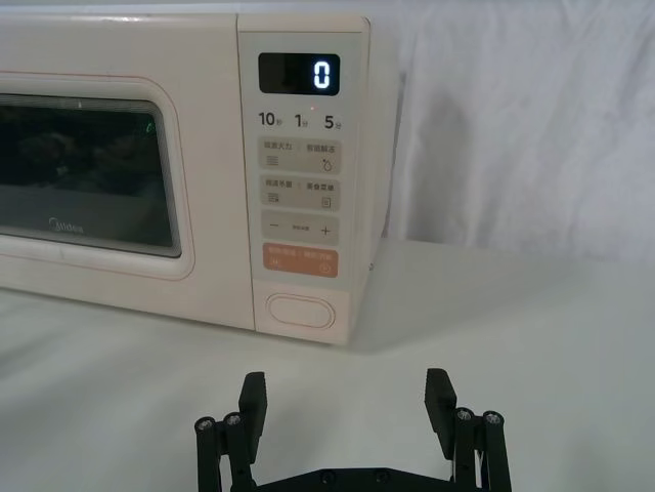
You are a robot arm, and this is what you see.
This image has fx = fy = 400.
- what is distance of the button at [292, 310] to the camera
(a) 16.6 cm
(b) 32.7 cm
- b
